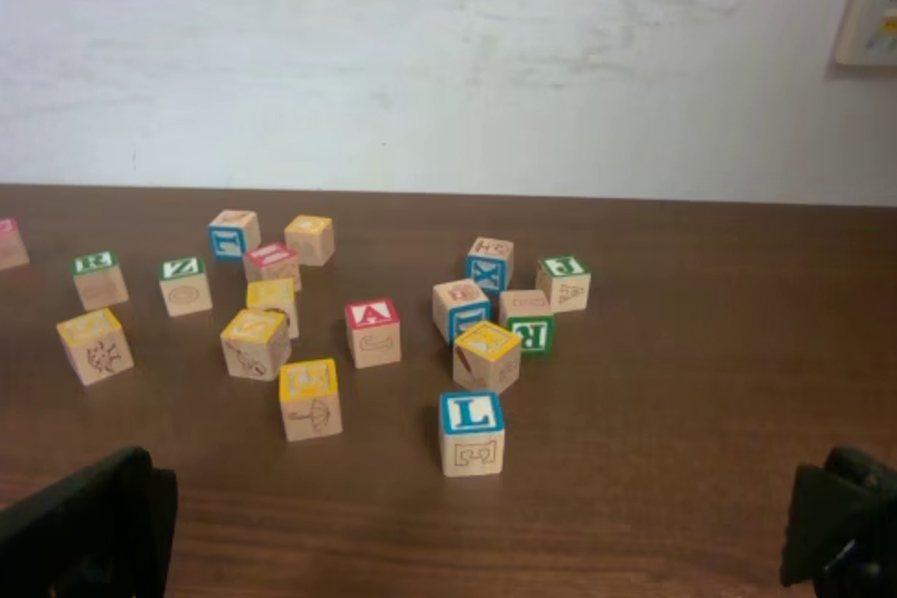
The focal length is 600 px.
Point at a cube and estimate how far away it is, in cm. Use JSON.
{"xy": [310, 393], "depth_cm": 31.5}
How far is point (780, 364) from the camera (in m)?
0.389
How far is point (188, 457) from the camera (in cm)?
31.4
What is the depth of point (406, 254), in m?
0.513
